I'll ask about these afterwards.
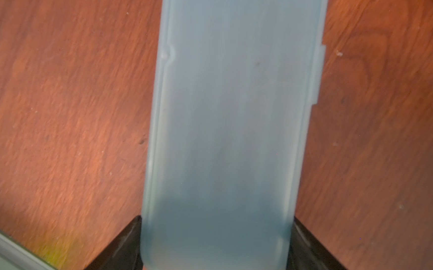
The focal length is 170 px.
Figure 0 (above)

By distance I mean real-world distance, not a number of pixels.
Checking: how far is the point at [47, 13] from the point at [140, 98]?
Approximately 2.9 inches.
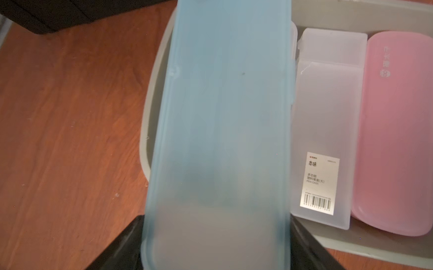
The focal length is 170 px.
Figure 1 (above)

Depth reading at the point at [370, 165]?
Approximately 7.7 inches.
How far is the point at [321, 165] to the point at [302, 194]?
Approximately 1.5 inches.
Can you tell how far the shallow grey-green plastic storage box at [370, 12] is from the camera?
Approximately 7.8 inches.
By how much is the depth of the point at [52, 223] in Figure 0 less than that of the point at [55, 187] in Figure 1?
5.6 inches.
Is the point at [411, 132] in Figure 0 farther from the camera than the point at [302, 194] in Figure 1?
No.
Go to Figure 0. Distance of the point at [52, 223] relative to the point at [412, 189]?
Approximately 8.5 inches.
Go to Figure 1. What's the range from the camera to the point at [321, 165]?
Approximately 7.4 inches.
